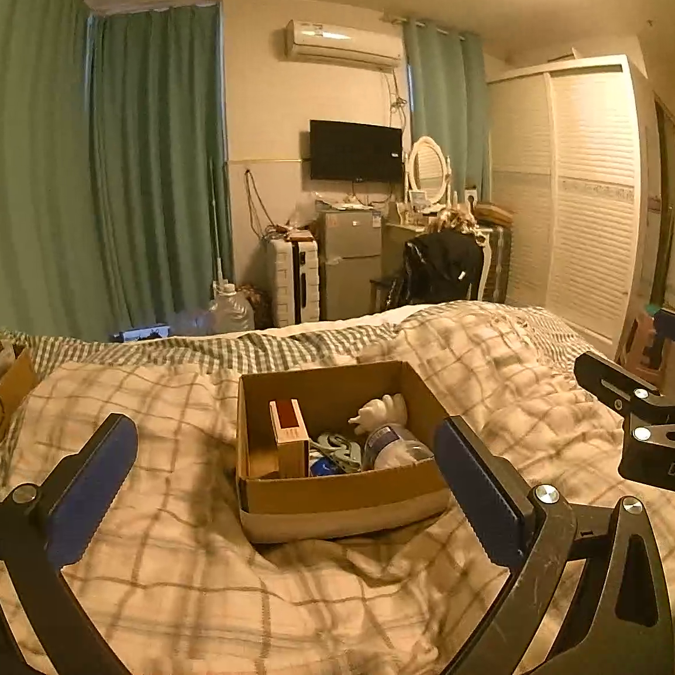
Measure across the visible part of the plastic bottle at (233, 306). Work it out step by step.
True span ≈ 21.9 cm
Edge pixels: (210, 309), (249, 305)
Span in pixels = sqrt((249 - 210)^2 + (309 - 305)^2) = 39 px
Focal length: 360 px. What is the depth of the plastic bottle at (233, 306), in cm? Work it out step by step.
Depth = focal length * true span / span in pixels = 360 * 21.9 / 39 = 202.2 cm
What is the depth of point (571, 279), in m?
2.02
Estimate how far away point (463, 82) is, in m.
2.32
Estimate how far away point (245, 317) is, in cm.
196.6
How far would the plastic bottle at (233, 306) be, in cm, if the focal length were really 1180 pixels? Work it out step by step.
Depth = focal length * true span / span in pixels = 1180 * 21.9 / 39 = 662.6 cm
